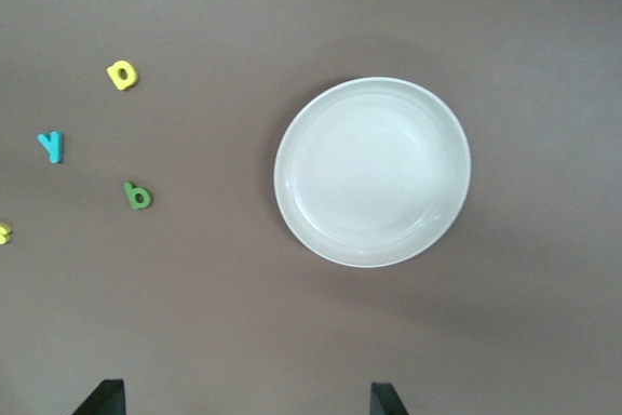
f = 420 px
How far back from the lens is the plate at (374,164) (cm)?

The z-distance from the camera to the plate at (374,164) is 44.4 centimeters.

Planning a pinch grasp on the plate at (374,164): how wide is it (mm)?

In reality, the plate at (374,164) is 198 millimeters wide.

